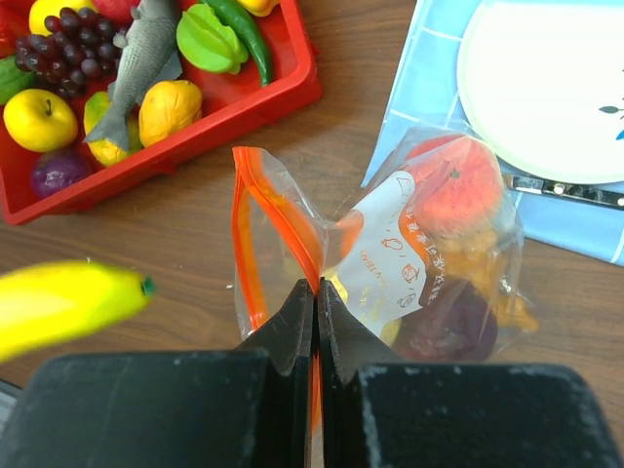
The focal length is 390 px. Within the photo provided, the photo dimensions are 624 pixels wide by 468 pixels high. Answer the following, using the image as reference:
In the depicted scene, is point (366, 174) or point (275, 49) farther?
point (275, 49)

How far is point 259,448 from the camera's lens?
0.115 ft

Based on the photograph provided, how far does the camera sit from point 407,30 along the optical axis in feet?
1.233

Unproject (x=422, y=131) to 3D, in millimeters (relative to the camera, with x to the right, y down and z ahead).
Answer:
(97, -103, 361)

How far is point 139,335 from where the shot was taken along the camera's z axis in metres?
0.498

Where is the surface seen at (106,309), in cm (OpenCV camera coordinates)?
(-8.3, 2.7, 14.9)

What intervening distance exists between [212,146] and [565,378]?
45.4 cm

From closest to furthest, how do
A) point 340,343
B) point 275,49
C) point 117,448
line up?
1. point 117,448
2. point 340,343
3. point 275,49

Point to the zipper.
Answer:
(249, 234)

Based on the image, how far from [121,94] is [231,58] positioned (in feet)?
0.451

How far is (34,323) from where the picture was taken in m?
0.143

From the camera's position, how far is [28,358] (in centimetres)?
57.9

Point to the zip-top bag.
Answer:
(429, 253)

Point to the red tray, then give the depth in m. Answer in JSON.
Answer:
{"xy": [304, 58], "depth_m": 0.329}

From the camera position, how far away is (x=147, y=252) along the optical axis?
0.493 metres

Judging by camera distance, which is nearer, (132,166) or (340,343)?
(340,343)

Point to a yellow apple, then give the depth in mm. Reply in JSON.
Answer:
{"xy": [39, 119], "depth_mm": 472}

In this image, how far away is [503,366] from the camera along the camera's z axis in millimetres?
33

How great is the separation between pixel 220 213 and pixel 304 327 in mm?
379

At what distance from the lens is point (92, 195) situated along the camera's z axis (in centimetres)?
47.8

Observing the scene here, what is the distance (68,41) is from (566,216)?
563mm

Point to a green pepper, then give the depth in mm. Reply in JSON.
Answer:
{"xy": [244, 34], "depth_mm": 401}
